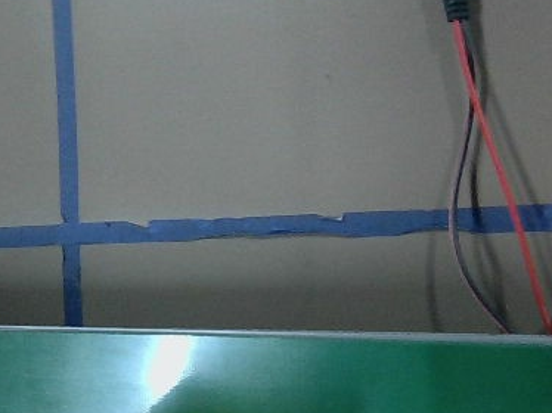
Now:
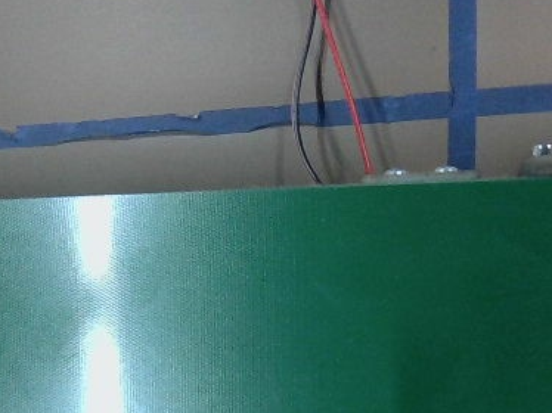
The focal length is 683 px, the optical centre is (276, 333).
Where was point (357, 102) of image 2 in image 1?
[519, 212]
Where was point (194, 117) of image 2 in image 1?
[337, 219]
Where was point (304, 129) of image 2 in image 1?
[459, 237]
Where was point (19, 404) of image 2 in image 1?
out of view
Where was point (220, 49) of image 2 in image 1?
[366, 149]
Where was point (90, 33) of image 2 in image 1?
[226, 128]
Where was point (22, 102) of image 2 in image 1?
[155, 196]
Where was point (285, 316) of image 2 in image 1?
out of view
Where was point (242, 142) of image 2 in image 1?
[390, 246]
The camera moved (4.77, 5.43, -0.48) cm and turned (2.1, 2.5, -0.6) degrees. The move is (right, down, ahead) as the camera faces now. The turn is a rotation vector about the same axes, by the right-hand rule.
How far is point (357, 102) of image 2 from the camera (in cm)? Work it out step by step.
In image 1: (519, 212)
Lens distortion: small
With the camera's turn undone = (519, 212) rotated by (-2.1, -2.5, 0.6) degrees = (486, 242)
Parallax in y = 242 − 102 = 140 px
Pixels from centre = 242 − 333 = -91 px
Depth = (focal length × move down − pixels from centre × move ahead) ÷ parallax = (683 × 5.43 − (-91) × (-0.48)) ÷ 140 = (3708.69 − 43.68) ÷ 140 = 3665.01 ÷ 140 = 26.2 cm
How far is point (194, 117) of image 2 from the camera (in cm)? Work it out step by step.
In image 1: (337, 219)
Lens distortion: small
With the camera's turn undone = (337, 219) rotated by (-2.1, -2.5, 0.6) degrees = (308, 245)
Parallax in y = 245 − 117 = 128 px
Pixels from centre = 245 − 333 = -88 px
Depth = (focal length × move down − pixels from centre × move ahead) ÷ parallax = (683 × 5.43 − (-88) × (-0.48)) ÷ 128 = (3708.69 − 42.24) ÷ 128 = 3666.45 ÷ 128 = 28.6 cm
